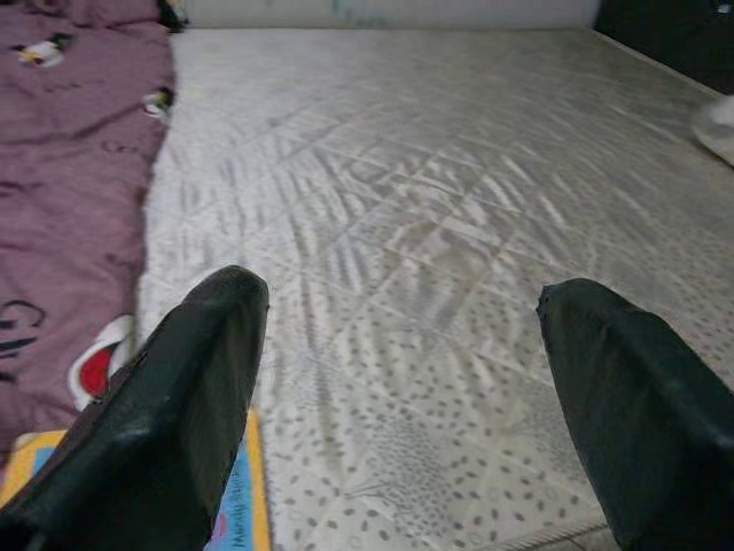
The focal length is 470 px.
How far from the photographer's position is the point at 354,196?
27.80 inches

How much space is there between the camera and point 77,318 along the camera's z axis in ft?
1.501

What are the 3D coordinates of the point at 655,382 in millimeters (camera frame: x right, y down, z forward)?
(40, 16, 65)

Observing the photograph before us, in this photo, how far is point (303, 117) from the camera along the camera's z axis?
2.920ft

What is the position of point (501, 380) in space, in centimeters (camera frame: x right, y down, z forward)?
(13.7, 11.3, 48.0)

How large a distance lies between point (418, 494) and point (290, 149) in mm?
593

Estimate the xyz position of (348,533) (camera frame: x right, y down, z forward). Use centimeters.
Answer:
(-1.7, 20.7, 36.6)

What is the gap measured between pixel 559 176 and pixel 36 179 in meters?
0.800

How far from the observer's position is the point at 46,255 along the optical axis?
52.8 cm

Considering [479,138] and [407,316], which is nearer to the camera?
[407,316]

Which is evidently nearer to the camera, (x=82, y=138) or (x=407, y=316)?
(x=407, y=316)

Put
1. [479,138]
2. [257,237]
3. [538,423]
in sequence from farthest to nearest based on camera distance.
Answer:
[479,138], [257,237], [538,423]

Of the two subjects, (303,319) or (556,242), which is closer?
(303,319)

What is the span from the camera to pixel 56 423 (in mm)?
389

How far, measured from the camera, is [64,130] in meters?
0.723

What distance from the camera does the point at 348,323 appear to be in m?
0.523

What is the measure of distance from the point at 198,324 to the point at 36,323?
49.1 centimetres

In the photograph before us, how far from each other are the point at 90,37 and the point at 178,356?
3.988 ft

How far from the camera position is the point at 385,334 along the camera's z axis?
51.4 centimetres

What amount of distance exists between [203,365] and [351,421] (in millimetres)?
392

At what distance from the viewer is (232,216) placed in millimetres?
648

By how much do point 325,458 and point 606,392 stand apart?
370 millimetres

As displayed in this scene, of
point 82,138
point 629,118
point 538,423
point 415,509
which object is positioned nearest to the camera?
point 415,509
